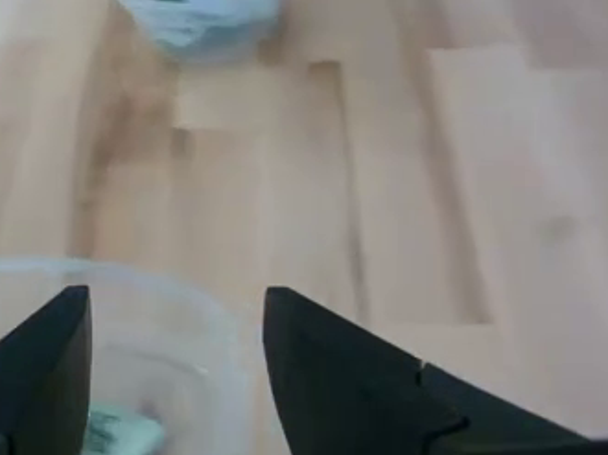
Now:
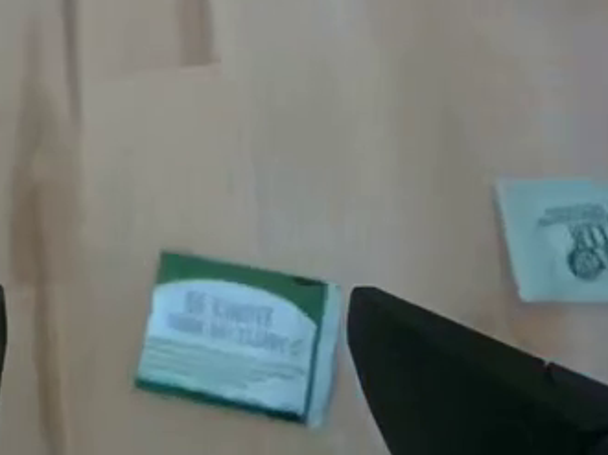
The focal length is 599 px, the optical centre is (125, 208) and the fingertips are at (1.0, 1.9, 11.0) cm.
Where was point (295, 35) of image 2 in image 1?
[563, 310]
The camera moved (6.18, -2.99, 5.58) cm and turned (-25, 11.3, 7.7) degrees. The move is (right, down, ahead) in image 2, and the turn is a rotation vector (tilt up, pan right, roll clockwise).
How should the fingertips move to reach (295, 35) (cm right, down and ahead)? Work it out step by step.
Match in image 1: (563, 310)
Lens distortion: small
Corrected for the turn = (563, 310) rotated by (25, -11.3, -7.7) degrees = (407, -2)
Disparity in x = 407 - 295 = 112 px
Pixels from centre = 407 - 125 = 282 px
Depth = (focal length * move right - pixels from centre * move ahead) / disparity = (599 * 6.18 - 282 * 5.58) / 112 = (3701.82 - 1573.56) / 112 = 2128.26 / 112 = 19.0 cm
Right of the camera = (x - centre x) * depth / focal length = (295 - 125) * 19.0 / 599 = 5.4 cm
Down from the camera = (y - centre y) * depth / focal length = (35 - 208) * 19.0 / 599 = -5.5 cm
From the fingertips = (right, down, depth) - fingertips = (5.4, -5.5, 19.0) - (1.0, 1.9, 11.0) = (4.4, -7.4, 8.0) cm
Between the fingers? no
